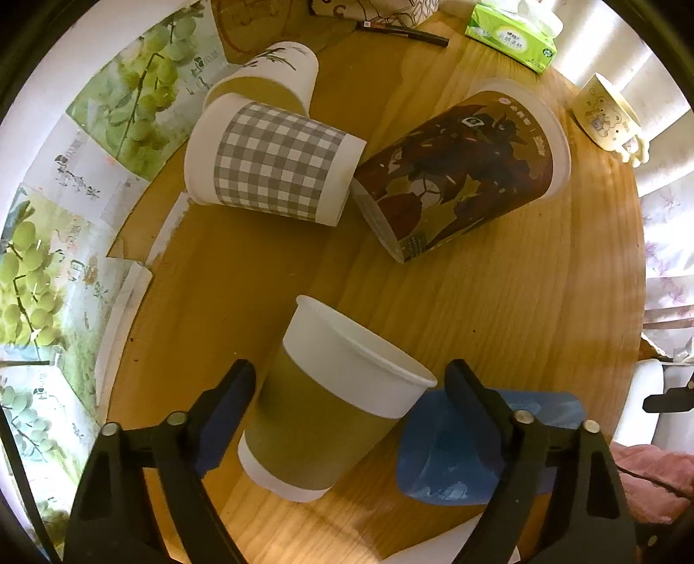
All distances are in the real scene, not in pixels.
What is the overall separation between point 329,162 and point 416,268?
0.278 ft

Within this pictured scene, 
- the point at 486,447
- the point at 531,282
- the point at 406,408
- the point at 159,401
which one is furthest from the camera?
the point at 531,282

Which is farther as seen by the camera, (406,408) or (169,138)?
(169,138)

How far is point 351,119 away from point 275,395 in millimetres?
202

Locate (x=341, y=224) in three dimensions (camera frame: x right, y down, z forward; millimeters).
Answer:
(-4, -42, 168)

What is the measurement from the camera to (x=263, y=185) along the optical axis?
0.12m

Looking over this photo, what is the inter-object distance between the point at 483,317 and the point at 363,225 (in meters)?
0.10

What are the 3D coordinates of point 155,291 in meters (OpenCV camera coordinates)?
(-0.139, 0.001, 0.158)

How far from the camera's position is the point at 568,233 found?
0.570ft

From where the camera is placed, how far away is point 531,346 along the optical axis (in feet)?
0.52

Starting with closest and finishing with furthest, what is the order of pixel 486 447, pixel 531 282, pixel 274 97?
pixel 486 447
pixel 274 97
pixel 531 282

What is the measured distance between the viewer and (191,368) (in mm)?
150

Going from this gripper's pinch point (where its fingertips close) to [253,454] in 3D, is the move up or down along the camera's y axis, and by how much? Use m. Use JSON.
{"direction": "down", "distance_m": 0.039}

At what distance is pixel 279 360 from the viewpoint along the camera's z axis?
10.2 centimetres

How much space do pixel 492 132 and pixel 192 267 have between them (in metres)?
0.20

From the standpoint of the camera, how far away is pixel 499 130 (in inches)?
3.90

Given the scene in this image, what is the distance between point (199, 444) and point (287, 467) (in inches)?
1.78

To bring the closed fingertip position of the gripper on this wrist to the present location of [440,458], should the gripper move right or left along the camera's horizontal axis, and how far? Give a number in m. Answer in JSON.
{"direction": "right", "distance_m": 0.041}

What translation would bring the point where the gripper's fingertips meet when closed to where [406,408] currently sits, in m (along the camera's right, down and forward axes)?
(0.024, 0.012, -0.033)

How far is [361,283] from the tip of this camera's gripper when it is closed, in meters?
0.05

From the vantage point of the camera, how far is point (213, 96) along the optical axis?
0.374ft

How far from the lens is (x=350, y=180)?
0.389 ft

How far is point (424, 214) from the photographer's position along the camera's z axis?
112 mm

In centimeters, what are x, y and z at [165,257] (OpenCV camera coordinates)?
(-13.4, -2.4, 16.2)

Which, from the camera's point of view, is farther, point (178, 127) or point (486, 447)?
point (178, 127)

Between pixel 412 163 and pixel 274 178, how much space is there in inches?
2.57
